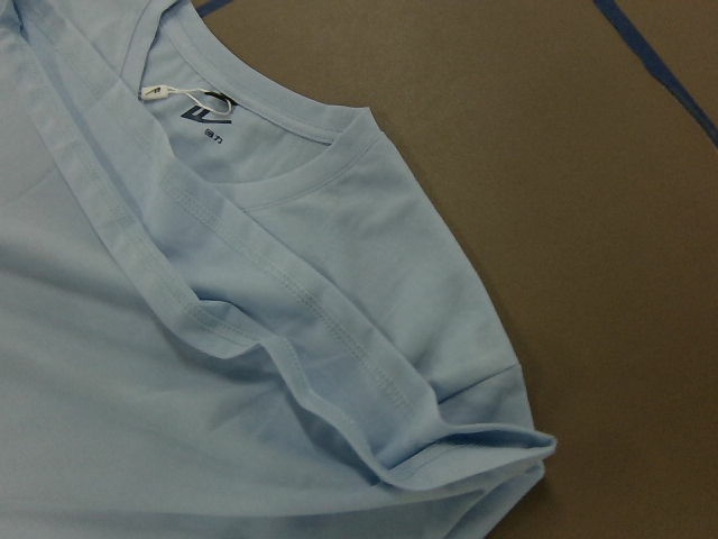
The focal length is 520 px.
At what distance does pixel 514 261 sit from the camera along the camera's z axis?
0.899ft

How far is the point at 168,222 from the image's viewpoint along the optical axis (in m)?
0.312

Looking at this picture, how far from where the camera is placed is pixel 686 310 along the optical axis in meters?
0.254

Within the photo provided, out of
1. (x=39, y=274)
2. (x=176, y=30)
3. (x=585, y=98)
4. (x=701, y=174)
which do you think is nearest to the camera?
(x=701, y=174)

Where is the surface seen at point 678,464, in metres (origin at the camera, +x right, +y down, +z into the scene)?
(0.146, 0.090, 0.237)

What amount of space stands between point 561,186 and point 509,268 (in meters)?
0.054

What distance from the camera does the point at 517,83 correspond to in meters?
0.299

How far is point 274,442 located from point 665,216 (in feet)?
0.755

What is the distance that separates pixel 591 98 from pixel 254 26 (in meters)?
0.215

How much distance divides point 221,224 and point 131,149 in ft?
0.277

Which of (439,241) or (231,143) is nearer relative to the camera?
(439,241)

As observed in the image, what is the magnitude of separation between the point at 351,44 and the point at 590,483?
0.278 metres

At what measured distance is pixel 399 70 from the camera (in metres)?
0.314

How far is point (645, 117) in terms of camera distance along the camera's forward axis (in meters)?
0.282

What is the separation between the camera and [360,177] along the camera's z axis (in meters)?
0.299

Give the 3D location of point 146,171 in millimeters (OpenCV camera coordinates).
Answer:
(-134, -60, 324)

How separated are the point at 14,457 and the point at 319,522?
0.180 m

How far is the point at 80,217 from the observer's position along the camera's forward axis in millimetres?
324

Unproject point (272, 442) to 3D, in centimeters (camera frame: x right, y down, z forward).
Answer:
(-4.4, 8.7, 25.8)

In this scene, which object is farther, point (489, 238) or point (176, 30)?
point (176, 30)

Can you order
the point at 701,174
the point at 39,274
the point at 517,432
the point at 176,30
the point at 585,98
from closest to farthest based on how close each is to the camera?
the point at 517,432 < the point at 701,174 < the point at 585,98 < the point at 39,274 < the point at 176,30

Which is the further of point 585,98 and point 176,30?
point 176,30

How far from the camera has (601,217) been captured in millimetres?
272
